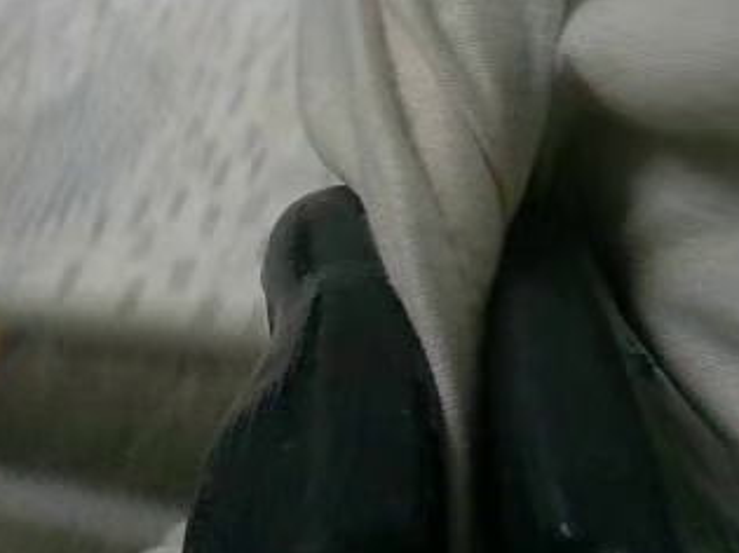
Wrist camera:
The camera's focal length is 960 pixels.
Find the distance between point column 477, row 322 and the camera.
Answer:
Around 68 mm
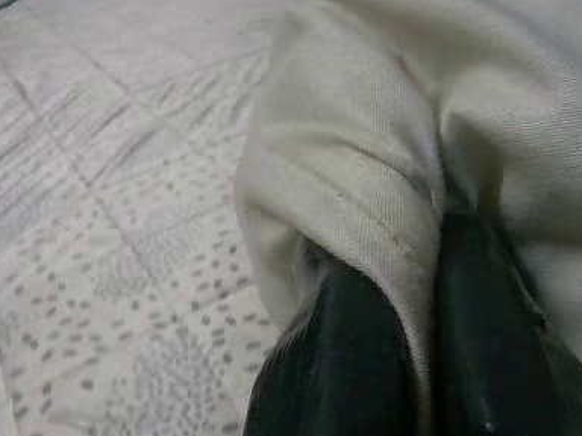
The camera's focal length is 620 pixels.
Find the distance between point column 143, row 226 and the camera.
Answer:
Around 481 mm
